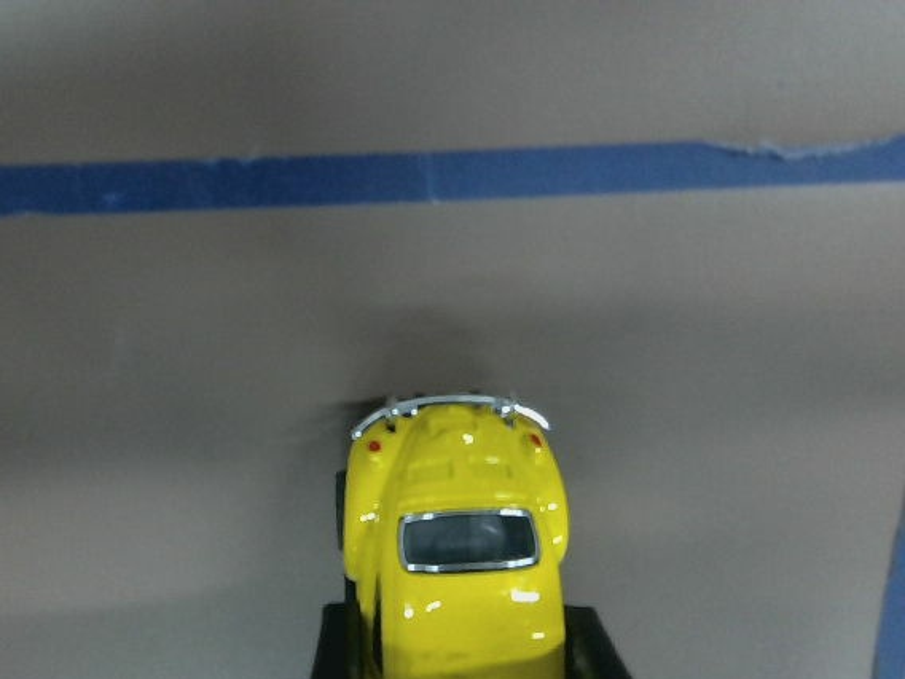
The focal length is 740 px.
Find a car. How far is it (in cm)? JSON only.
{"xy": [453, 506], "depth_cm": 13.7}
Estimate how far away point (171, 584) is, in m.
0.169
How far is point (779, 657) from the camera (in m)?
0.191
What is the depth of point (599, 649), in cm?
12.9
